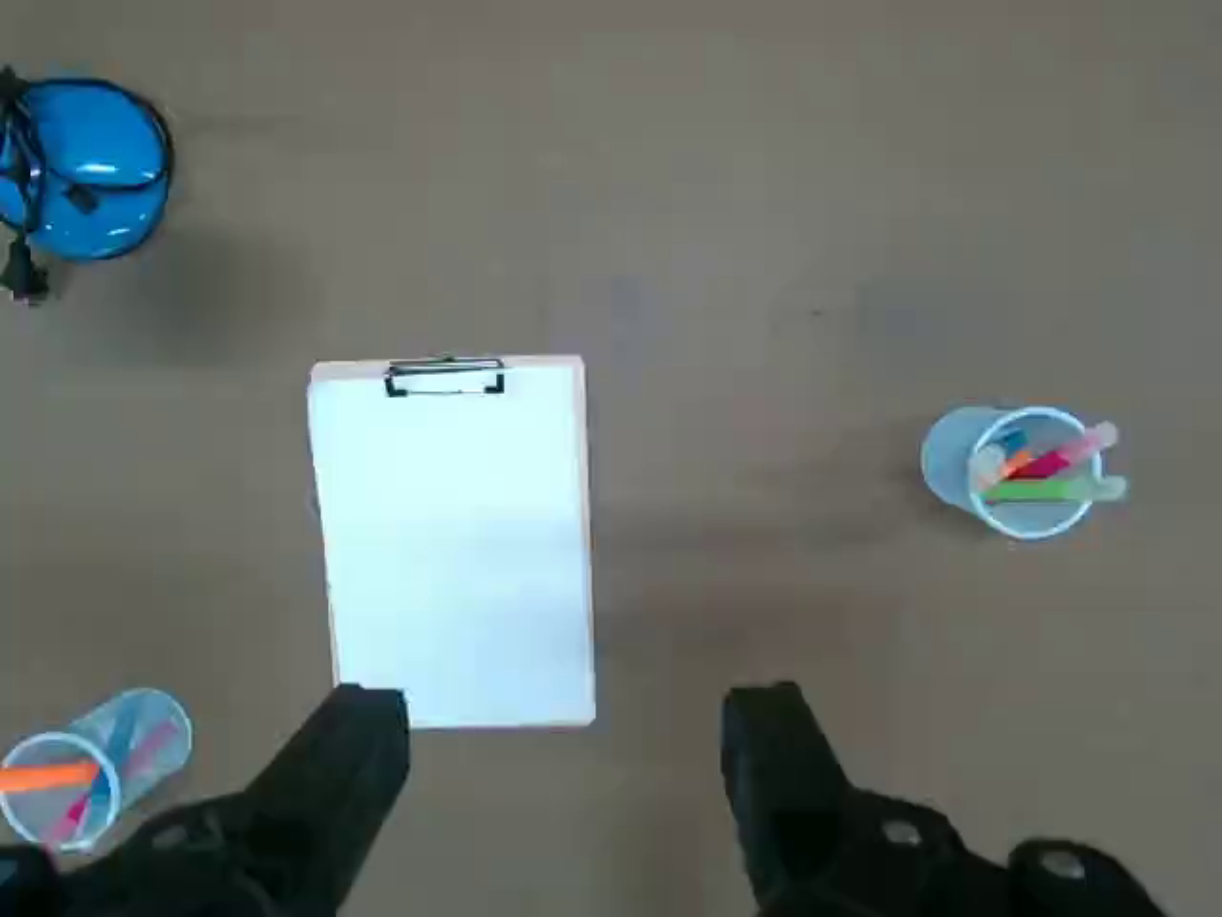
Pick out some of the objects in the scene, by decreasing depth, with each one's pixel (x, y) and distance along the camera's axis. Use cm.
- white clipboard: [453, 491]; 60.0 cm
- pink marker: [153, 742]; 59.8 cm
- clear plastic cup: [136, 738]; 58.5 cm
- blue marker: [119, 744]; 56.7 cm
- blue electrical device: [86, 165]; 55.3 cm
- clear plastic cup: [948, 449]; 54.7 cm
- orange marker: [69, 774]; 54.6 cm
- blue marker: [1014, 440]; 54.1 cm
- green marker: [1083, 488]; 49.8 cm
- pink marker: [1100, 436]; 48.3 cm

